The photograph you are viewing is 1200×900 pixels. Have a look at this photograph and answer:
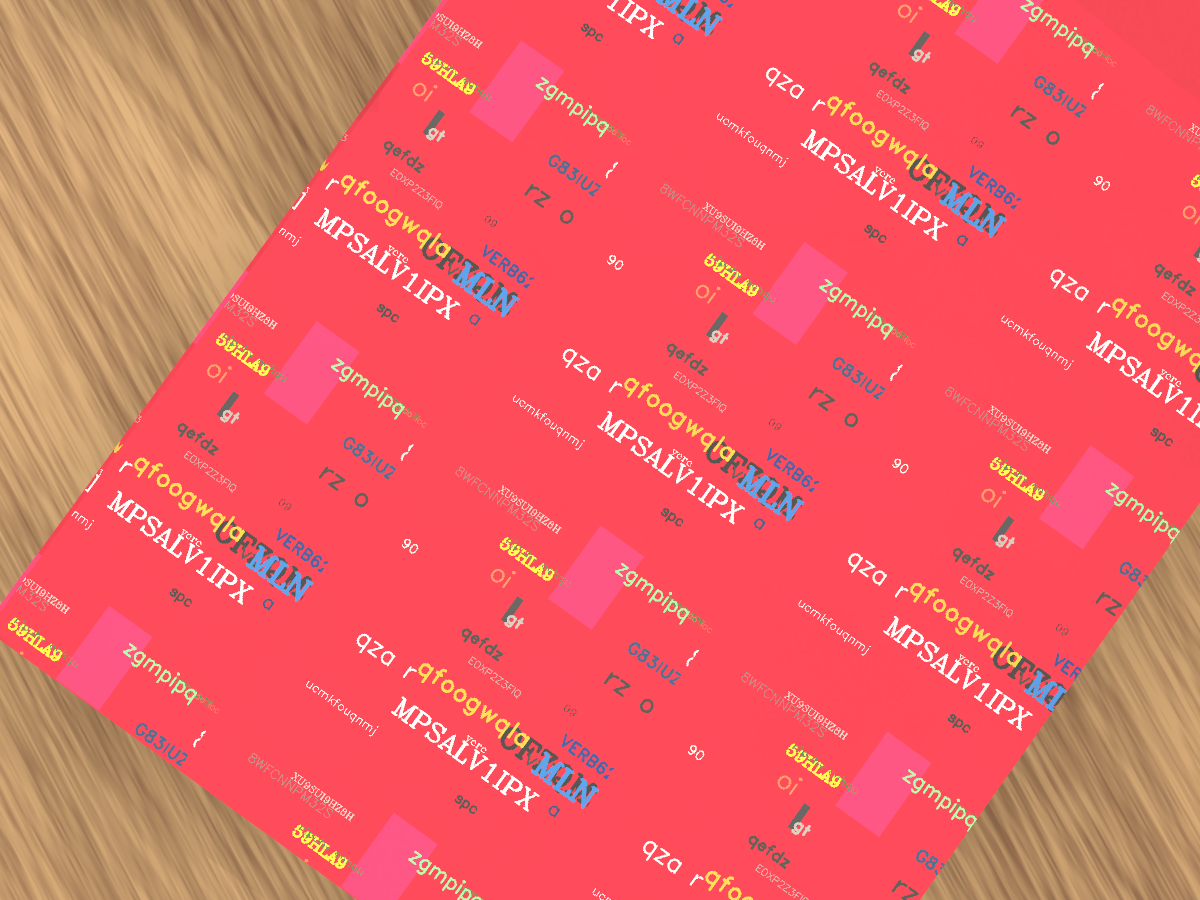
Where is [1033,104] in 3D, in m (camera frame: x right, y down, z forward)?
(0.079, -0.063, 0.465)

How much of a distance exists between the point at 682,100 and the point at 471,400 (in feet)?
0.219

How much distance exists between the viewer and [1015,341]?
0.462 meters

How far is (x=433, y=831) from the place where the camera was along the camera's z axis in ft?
1.500

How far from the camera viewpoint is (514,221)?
0.464 m

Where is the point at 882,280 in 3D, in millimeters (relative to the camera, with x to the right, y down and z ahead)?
(51, -31, 463)

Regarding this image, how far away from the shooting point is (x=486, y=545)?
18.12 inches

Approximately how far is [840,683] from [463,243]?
10.5cm

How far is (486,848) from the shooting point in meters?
0.457

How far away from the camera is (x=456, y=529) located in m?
0.461

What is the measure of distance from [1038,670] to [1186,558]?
43 millimetres

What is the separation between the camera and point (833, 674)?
0.459 meters

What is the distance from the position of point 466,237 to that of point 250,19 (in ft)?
0.215

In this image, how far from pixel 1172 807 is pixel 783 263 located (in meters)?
0.126

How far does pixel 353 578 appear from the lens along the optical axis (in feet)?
1.509

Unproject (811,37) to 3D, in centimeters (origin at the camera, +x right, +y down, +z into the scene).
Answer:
(3.9, -7.5, 46.6)

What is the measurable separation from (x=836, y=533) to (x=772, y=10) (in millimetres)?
96

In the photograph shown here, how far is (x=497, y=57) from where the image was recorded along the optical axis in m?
0.466
